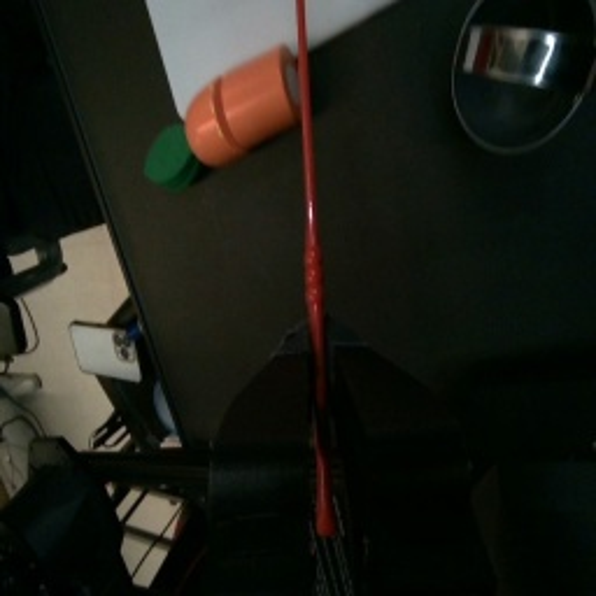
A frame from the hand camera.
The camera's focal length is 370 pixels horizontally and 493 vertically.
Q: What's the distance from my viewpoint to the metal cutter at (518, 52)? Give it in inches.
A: Approximately 6.1 inches
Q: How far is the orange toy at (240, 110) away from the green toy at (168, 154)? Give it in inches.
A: Approximately 3.5 inches
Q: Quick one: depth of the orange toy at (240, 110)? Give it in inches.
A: Approximately 8.1 inches
